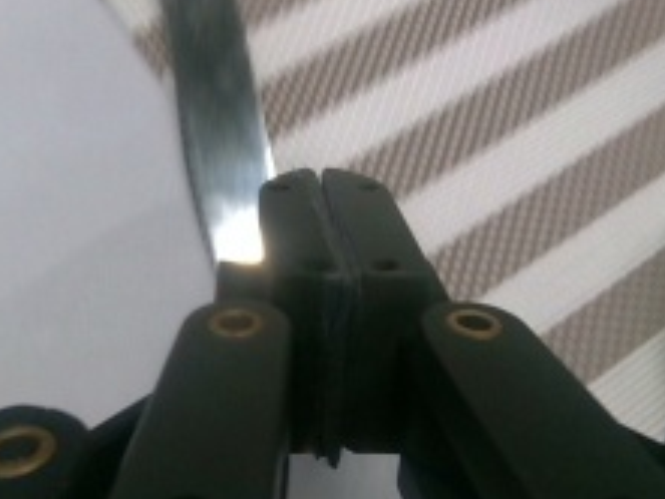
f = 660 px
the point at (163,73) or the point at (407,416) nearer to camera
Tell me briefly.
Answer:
The point at (407,416), by the look of it.
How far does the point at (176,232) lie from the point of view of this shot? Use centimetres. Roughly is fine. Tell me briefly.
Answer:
About 11 cm.
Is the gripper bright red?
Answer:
No, the gripper is black.
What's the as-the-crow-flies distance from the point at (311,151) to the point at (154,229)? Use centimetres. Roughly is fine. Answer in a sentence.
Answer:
It's about 3 cm.
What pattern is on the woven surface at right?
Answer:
Brownish and white stripes
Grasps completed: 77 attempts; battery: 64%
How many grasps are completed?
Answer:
77 grasp attempts are completed.
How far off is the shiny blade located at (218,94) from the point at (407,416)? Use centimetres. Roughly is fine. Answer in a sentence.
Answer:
It's about 7 cm.
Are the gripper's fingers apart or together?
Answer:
Together
